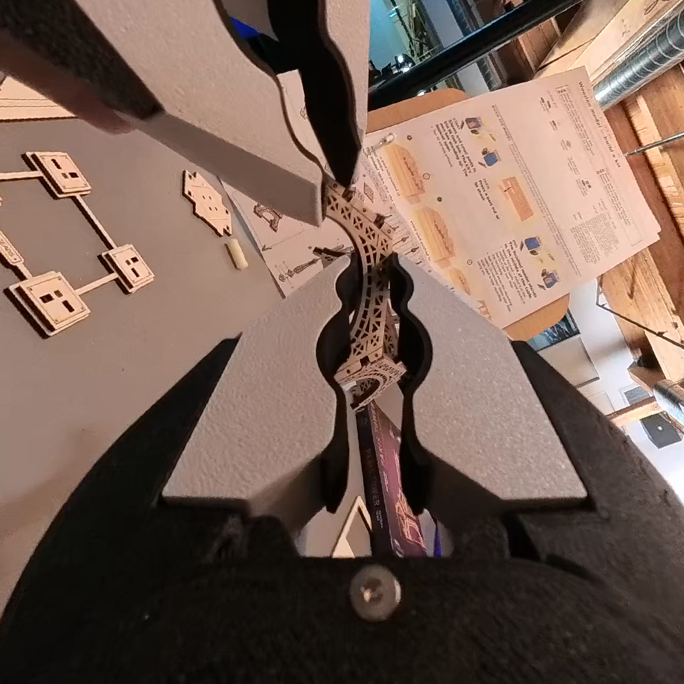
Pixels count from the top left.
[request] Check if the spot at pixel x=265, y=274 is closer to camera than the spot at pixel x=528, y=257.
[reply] yes
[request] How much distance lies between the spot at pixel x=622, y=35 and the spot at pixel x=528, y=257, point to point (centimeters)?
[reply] roughly 394.8 cm
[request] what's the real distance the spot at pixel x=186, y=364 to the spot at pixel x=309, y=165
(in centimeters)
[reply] roughly 19.6 cm
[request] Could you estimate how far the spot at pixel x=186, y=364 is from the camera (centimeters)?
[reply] roughly 26.7 cm
